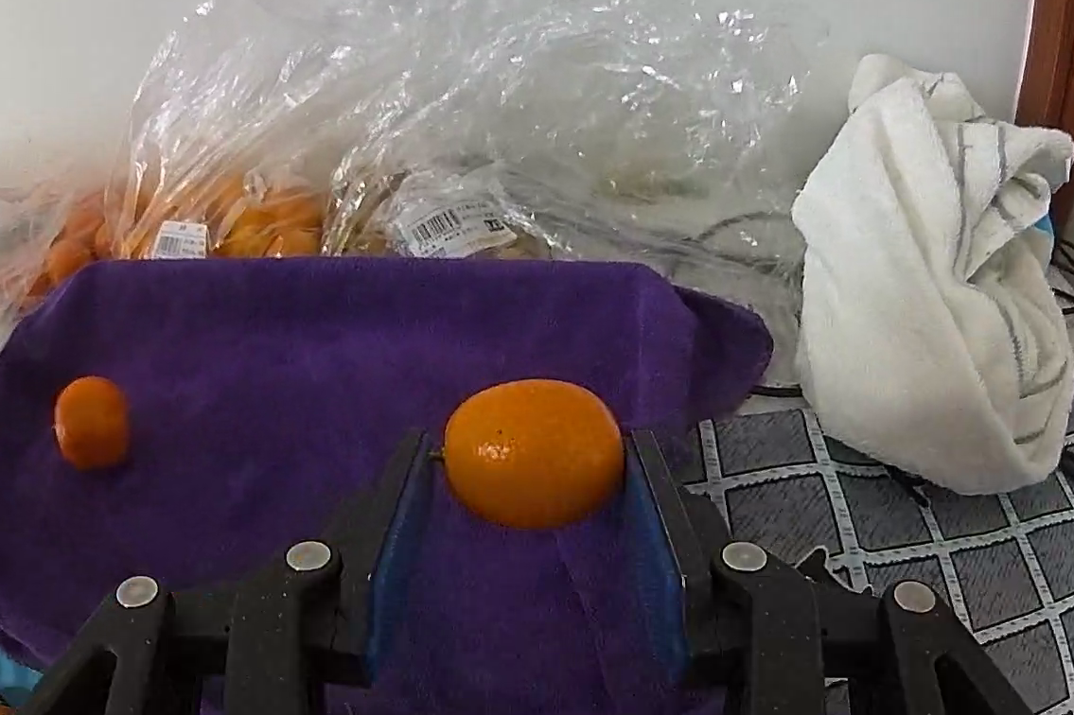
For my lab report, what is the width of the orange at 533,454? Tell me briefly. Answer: It measures about 0.03 meters.
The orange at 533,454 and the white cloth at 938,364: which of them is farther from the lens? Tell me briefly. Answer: Farther: the white cloth
